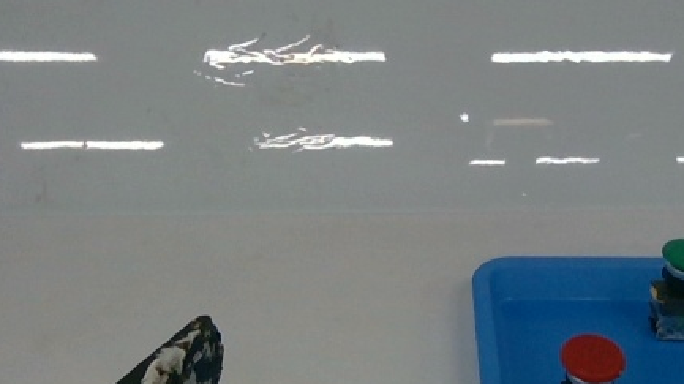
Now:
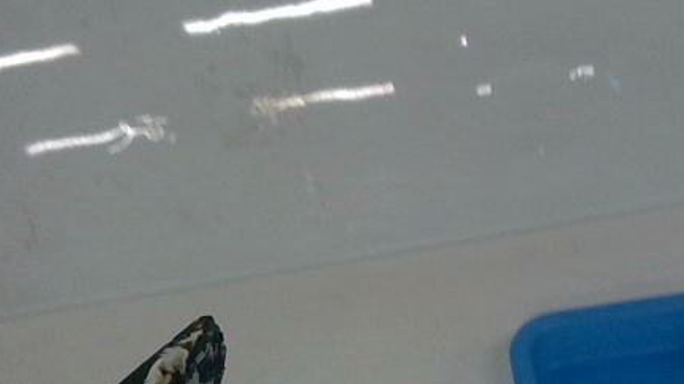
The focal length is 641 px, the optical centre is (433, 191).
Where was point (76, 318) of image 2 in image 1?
[105, 225]
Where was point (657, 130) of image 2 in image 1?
[618, 146]
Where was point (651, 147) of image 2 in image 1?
[611, 160]
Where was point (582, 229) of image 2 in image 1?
[545, 217]
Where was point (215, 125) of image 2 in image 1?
[256, 83]
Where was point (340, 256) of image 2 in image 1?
[339, 210]
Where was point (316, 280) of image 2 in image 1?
[317, 224]
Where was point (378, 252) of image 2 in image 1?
[372, 211]
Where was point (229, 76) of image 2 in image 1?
[276, 45]
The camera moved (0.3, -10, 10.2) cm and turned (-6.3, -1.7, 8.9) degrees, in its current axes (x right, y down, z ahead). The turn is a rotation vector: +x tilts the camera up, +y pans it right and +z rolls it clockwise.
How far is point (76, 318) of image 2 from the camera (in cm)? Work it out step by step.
Same point in image 1: (105, 225)
Lens distortion: small
Corrected for the turn = (105, 225) rotated by (6.3, 1.7, -8.9) degrees = (133, 203)
Disparity in y = 203 - 318 = -115 px
Pixels from centre = 203 - 191 = 12 px
Depth = (focal length * move down - pixels from centre * move ahead) / disparity = (641 * (-10) - 12 * 10.2) / (-115) = (-6410 - 122.4) / (-115) = -6532.4 / (-115) = 56.8 cm
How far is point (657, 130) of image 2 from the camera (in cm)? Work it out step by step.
Same point in image 1: (618, 146)
Lens distortion: small
Corrected for the turn = (618, 146) rotated by (6.3, 1.7, -8.9) degrees = (627, 43)
Disparity in y = 43 - 130 = -87 px
Pixels from centre = 43 - 191 = -148 px
Depth = (focal length * move down - pixels from centre * move ahead) / disparity = (641 * (-10) - (-148) * 10.2) / (-87) = (-6410 - (-1509.6)) / (-87) = -4900.4 / (-87) = 56.3 cm
